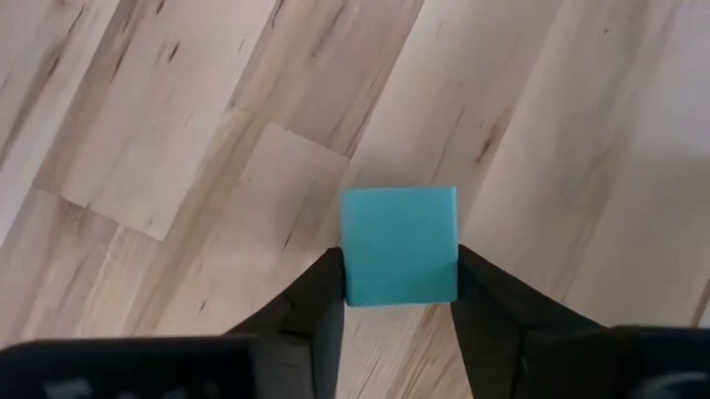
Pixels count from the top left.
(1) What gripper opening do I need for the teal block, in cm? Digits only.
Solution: 3.0
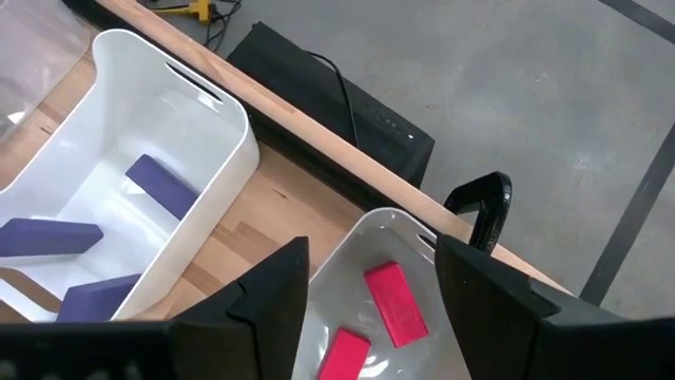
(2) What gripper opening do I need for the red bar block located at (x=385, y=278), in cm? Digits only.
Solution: 2.9
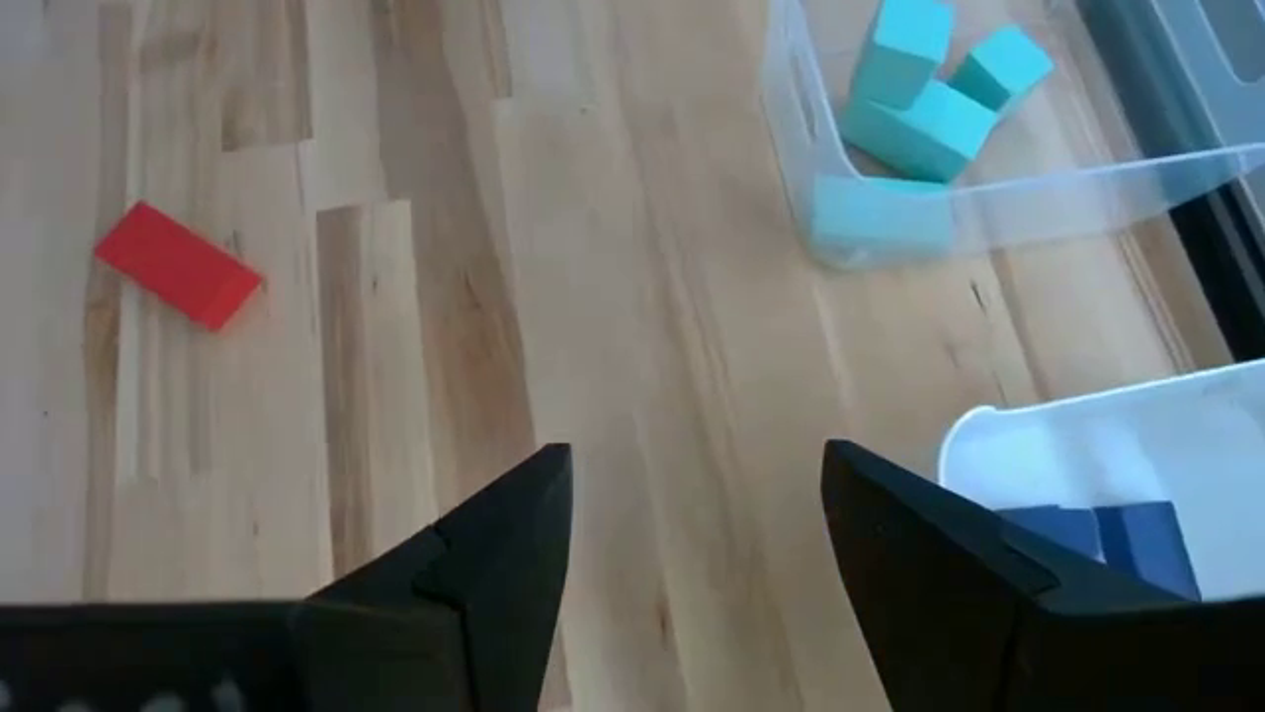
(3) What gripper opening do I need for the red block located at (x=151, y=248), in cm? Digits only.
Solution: 3.1
